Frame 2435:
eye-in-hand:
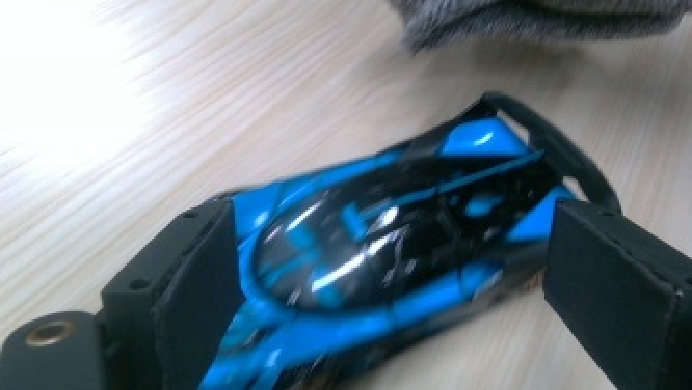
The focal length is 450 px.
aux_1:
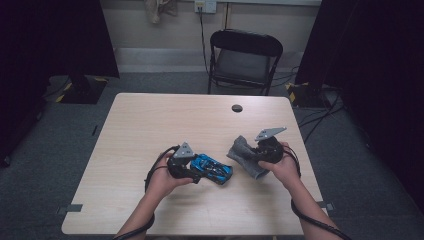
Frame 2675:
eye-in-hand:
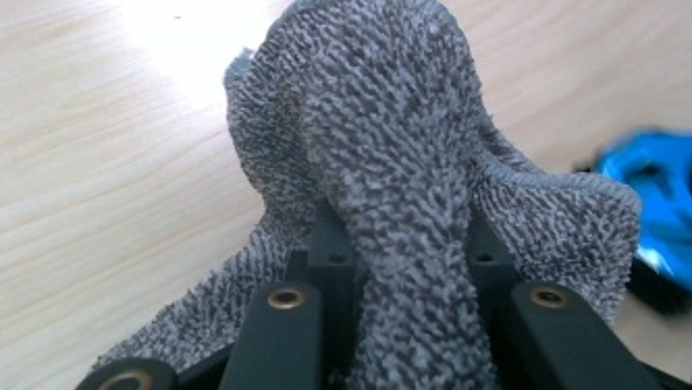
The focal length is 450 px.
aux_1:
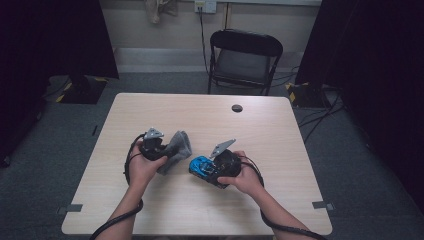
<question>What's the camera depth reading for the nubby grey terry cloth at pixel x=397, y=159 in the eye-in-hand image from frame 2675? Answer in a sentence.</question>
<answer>By my estimate, the nubby grey terry cloth at pixel x=397, y=159 in the eye-in-hand image from frame 2675 is 3.2 inches from the camera.</answer>
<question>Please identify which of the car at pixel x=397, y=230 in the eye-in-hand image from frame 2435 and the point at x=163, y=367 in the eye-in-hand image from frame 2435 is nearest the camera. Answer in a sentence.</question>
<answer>In the comparison between the car at pixel x=397, y=230 in the eye-in-hand image from frame 2435 and the point at x=163, y=367 in the eye-in-hand image from frame 2435, the closer to the camera is the point at x=163, y=367 in the eye-in-hand image from frame 2435.</answer>
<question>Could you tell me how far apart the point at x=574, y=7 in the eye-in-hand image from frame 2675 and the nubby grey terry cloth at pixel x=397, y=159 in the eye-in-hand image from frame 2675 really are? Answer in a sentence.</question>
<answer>As the crow flies, the point at x=574, y=7 in the eye-in-hand image from frame 2675 to the nubby grey terry cloth at pixel x=397, y=159 in the eye-in-hand image from frame 2675 is 12.3 inches.</answer>
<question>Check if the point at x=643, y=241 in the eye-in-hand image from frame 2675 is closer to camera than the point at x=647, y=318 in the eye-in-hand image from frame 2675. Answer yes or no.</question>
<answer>Yes.</answer>
